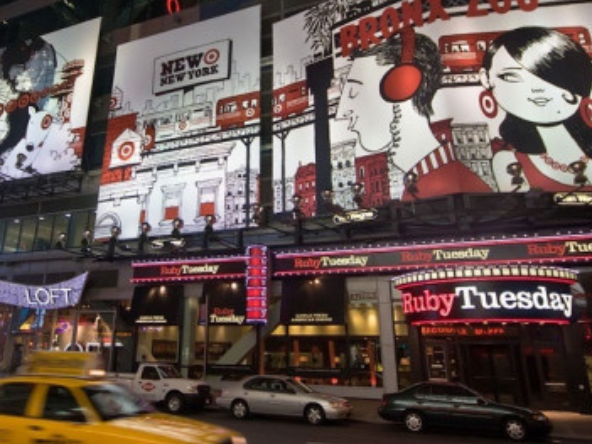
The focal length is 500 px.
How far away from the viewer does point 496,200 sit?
20.9 meters

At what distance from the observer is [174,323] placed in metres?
25.1

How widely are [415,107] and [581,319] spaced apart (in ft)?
34.4

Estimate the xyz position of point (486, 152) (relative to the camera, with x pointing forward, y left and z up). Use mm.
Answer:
(21382, -7819, 2943)

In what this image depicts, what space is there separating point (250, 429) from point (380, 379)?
920 cm

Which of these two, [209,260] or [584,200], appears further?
[209,260]

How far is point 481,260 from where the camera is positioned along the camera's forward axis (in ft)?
67.6

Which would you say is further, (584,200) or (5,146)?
(5,146)

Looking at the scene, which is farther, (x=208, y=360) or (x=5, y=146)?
(x=5, y=146)

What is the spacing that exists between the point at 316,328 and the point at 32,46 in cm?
2747

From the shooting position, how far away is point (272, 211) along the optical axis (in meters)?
24.3

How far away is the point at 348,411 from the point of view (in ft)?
53.8

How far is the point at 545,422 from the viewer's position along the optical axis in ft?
46.8

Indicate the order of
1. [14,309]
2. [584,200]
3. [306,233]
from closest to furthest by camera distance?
[584,200] → [306,233] → [14,309]

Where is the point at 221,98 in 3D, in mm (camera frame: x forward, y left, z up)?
(26713, 4157, 6839)

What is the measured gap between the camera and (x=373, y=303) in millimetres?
22867

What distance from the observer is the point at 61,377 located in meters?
7.16

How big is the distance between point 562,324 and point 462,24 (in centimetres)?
1356

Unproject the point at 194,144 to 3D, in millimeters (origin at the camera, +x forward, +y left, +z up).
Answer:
(26450, 5587, 4262)

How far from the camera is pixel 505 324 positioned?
20.6 m

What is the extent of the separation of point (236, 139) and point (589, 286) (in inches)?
650

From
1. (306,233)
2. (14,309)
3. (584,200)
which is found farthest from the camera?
(14,309)

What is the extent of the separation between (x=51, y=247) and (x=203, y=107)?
12.8 meters
